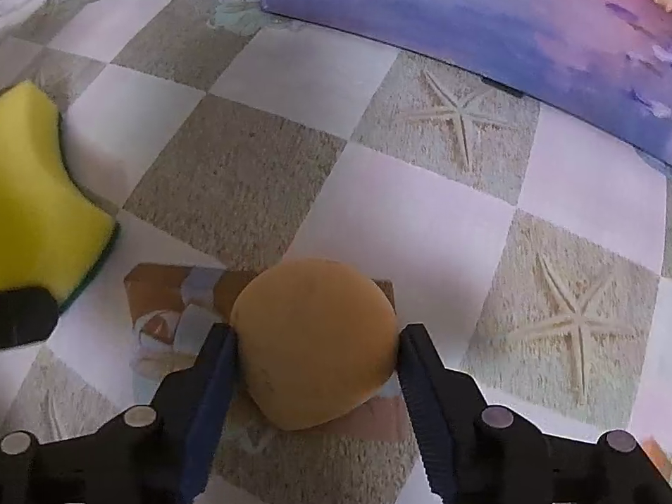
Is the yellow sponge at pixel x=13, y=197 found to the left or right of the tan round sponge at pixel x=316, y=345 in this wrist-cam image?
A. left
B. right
A. left
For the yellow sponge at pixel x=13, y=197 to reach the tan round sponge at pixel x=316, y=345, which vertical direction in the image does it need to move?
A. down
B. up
A. down
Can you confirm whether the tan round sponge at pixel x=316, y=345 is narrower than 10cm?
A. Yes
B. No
A. Yes
